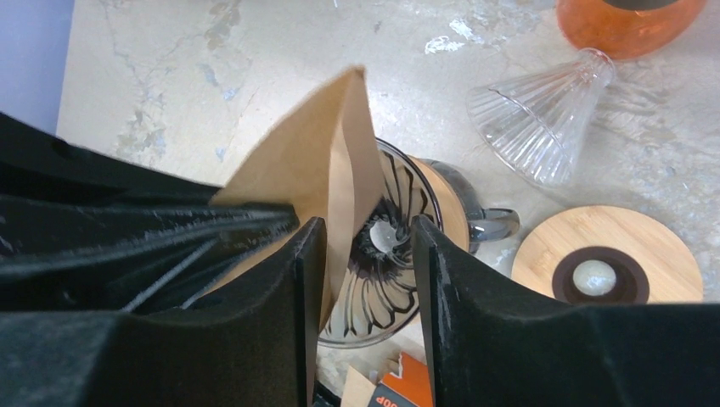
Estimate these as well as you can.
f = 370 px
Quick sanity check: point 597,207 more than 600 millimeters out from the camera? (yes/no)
No.

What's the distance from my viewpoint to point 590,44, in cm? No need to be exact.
26 centimeters.

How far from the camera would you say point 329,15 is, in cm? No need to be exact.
36 centimeters.

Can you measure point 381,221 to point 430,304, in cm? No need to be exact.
14 centimeters.

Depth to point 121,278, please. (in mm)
118 millimeters.

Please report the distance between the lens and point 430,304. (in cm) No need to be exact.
11 centimeters.

